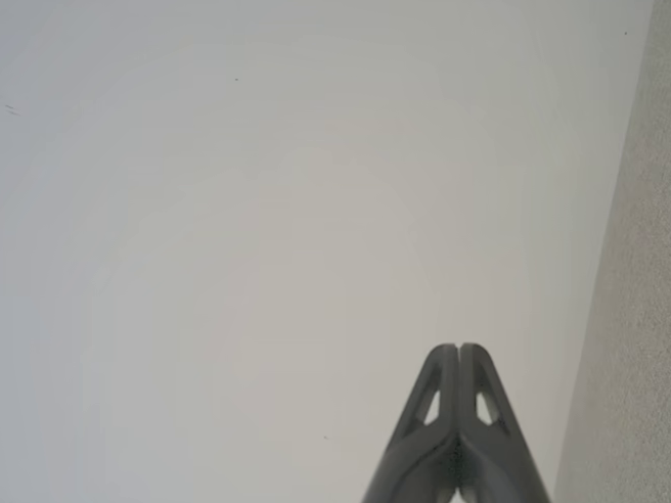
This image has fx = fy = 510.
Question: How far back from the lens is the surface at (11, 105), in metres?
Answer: The camera is 0.550 m from the surface at (11, 105).

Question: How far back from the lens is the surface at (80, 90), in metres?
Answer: The camera is 0.535 m from the surface at (80, 90).

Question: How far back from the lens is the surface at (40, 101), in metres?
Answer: The camera is 0.544 m from the surface at (40, 101).

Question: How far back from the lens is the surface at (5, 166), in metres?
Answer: The camera is 0.570 m from the surface at (5, 166).

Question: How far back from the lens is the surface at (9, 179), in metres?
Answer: The camera is 0.574 m from the surface at (9, 179).

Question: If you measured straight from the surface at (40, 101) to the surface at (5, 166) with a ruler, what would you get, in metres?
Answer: Around 0.077 m.

